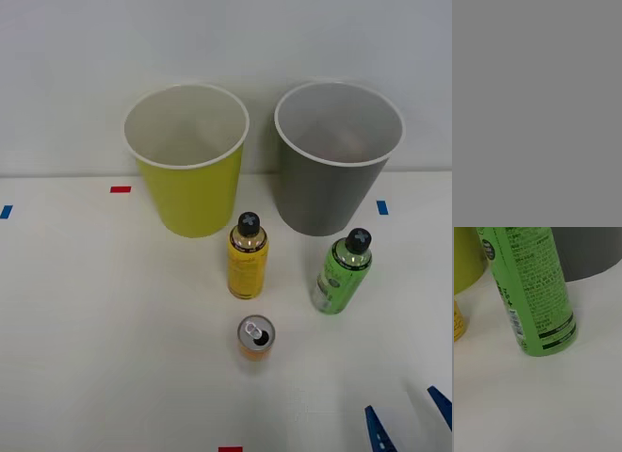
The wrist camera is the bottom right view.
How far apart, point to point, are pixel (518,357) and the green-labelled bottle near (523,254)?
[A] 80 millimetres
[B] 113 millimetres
[B] 113 millimetres
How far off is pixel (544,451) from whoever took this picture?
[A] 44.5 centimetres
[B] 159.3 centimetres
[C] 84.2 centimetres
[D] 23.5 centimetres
[D] 23.5 centimetres
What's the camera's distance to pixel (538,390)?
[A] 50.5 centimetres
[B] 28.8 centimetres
[B] 28.8 centimetres
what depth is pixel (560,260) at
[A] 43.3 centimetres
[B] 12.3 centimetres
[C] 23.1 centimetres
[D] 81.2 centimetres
[A] 43.3 centimetres
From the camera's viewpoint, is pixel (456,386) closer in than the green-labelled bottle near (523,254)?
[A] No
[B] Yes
[A] No
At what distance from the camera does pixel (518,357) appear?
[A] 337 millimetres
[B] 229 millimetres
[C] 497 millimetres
[A] 337 millimetres
